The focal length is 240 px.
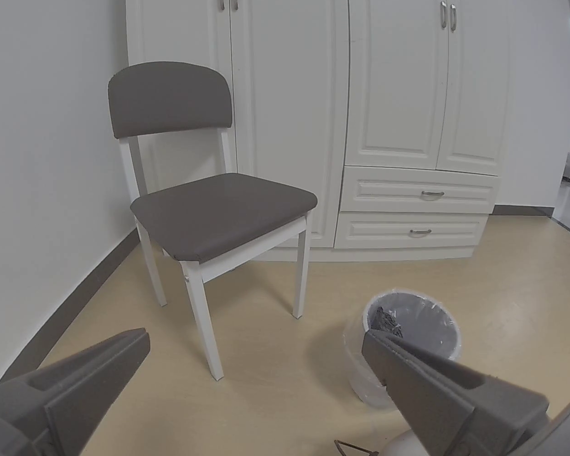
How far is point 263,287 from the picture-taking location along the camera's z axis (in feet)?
3.010

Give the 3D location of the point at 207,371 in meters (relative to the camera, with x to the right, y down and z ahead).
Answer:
(-0.207, 0.409, 0.584)

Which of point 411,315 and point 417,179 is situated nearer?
point 411,315

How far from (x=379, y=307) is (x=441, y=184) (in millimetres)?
648

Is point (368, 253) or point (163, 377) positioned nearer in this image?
point (163, 377)

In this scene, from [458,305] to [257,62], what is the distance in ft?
3.842

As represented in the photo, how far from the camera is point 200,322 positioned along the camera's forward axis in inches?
17.86

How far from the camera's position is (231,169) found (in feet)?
2.642

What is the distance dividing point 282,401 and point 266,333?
0.230m

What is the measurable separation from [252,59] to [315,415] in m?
1.059

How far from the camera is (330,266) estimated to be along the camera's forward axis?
1066 mm

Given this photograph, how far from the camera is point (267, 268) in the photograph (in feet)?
3.375

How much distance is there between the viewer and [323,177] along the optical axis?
2.910 feet

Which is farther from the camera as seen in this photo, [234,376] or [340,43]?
[340,43]

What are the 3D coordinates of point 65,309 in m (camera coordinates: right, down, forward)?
(-0.771, 0.307, 0.602)

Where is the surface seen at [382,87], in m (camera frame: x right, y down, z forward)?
(0.356, -0.486, 0.734)

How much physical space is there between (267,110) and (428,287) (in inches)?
37.59

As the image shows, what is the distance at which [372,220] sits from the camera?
979mm

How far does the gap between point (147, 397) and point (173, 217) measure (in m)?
0.495

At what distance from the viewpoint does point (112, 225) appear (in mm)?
918

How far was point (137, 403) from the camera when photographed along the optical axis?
459 mm
